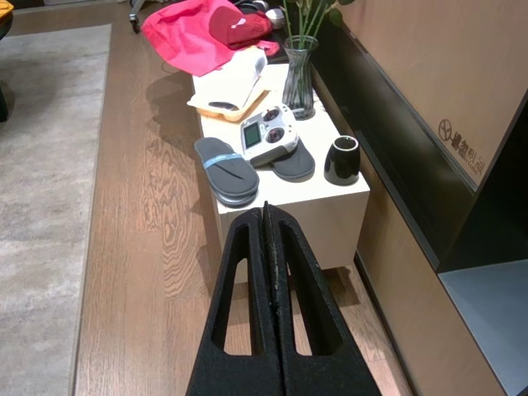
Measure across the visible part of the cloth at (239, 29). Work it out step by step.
True size: about 22.9 cm
Edges: (209, 25), (268, 33)
Size in pixels = sqrt((268 - 209)^2 + (33 - 25)^2) = 60 px
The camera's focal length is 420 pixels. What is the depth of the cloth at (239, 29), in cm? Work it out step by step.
Depth = focal length * true size / size in pixels = 420 * 22.9 / 60 = 160.3 cm
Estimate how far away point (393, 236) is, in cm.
108.6
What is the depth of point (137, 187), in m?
1.714
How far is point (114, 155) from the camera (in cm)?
186.8
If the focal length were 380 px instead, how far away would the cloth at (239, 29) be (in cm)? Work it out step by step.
Depth = focal length * true size / size in pixels = 380 * 22.9 / 60 = 145.0 cm
